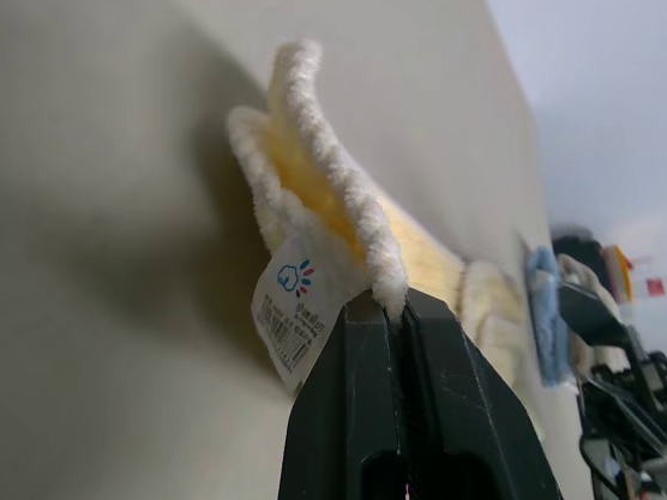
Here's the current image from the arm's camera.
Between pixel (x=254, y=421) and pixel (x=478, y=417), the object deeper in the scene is pixel (x=254, y=421).
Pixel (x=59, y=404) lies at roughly 9.0 centimeters from the camera.
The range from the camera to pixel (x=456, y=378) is 6.6 centimeters.
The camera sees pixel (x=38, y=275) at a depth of 9.2 centimeters.
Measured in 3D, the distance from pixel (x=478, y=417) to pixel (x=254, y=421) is 8.5 centimeters.
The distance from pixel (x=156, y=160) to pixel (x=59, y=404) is 6.2 centimeters.
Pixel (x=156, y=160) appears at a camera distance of 12.2 centimeters.
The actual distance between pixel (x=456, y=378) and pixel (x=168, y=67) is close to 11.6 centimeters.
